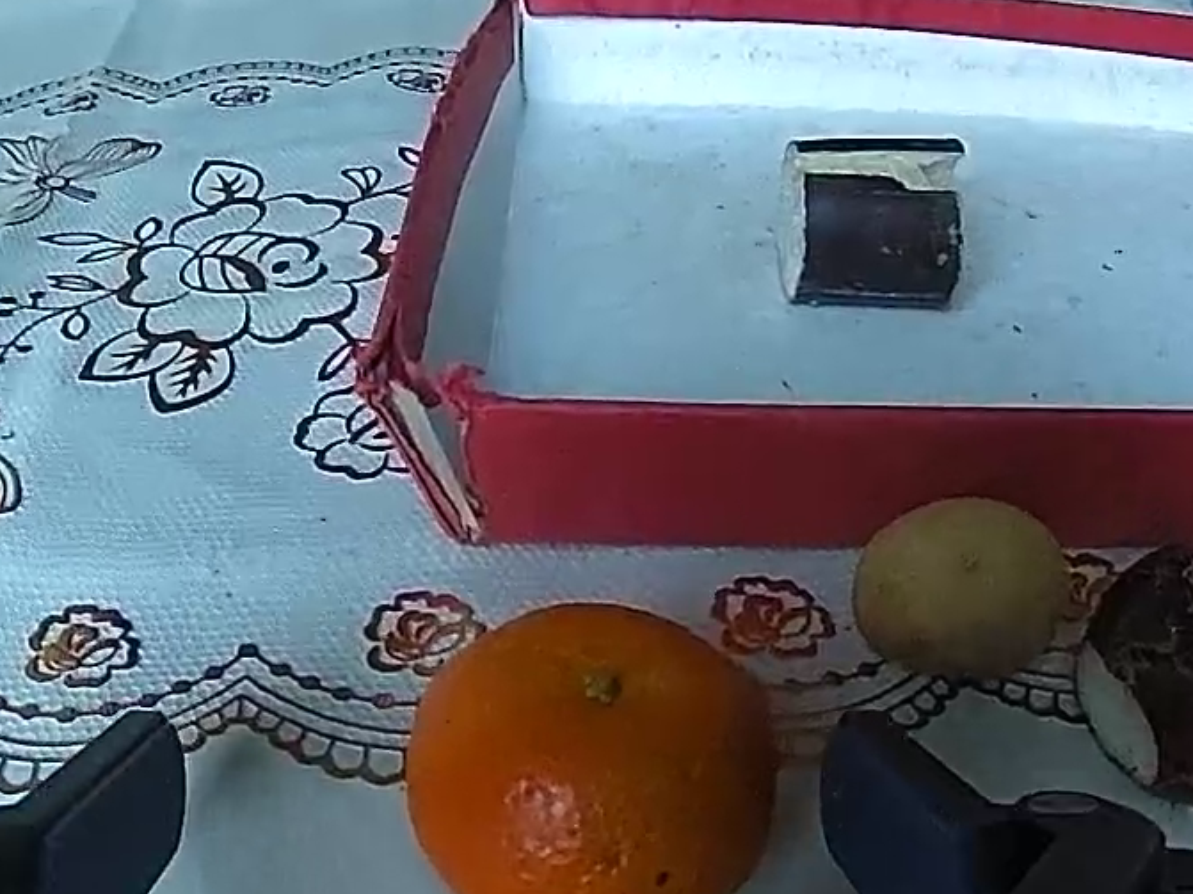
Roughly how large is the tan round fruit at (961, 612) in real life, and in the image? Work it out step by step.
True span ~ 2.5 cm
Opposite edges: (961, 500), (961, 678)
Span in the image = 678 - 500 = 178 px
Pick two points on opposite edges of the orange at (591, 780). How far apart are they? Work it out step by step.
True span ~ 4.2 cm
Opposite edges: (406, 780), (772, 780)
Span in the image = 772 - 406 = 366 px
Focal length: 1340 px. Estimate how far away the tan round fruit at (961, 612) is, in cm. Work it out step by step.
Distance from the camera = focal length * true span / span in the image = 1340 * 2.5 / 178 = 18.8 cm
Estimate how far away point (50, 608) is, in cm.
20.1
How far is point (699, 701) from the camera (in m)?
0.145
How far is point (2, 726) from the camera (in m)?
0.182
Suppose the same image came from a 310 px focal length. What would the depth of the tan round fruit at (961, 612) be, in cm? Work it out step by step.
Distance from the camera = focal length * true span / span in the image = 310 * 2.5 / 178 = 4.4 cm
